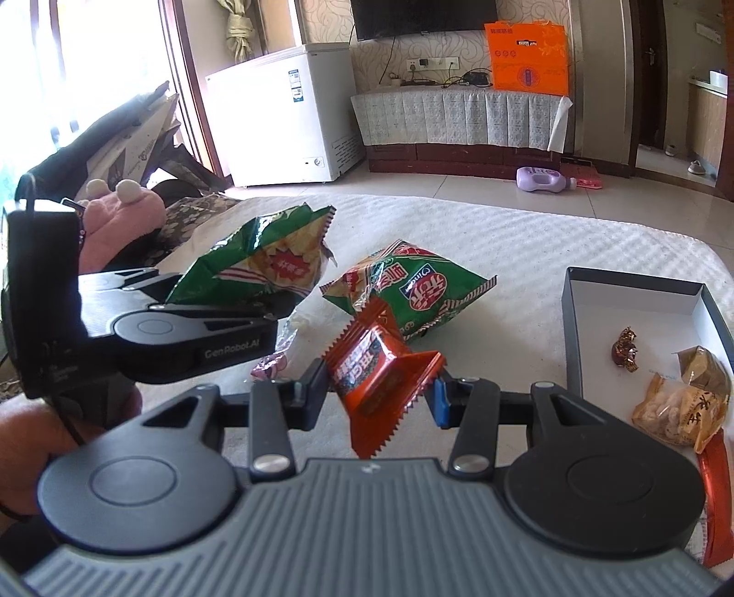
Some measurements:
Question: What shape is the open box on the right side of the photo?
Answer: The open box is rectangular.

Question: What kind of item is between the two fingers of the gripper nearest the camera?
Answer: Packet

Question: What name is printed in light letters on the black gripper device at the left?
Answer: GenRobot.AI

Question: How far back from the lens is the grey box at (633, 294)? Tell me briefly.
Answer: Measured from the camera, the grey box at (633, 294) is 269 mm away.

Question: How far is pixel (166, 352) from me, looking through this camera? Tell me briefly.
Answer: The distance between the lens and pixel (166, 352) is 130 mm.

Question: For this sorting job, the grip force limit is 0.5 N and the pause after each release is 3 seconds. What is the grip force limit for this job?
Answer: The grip force limit is 0.5 N.

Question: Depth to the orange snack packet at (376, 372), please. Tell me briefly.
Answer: From the viewpoint of this photo, the orange snack packet at (376, 372) is 115 mm away.

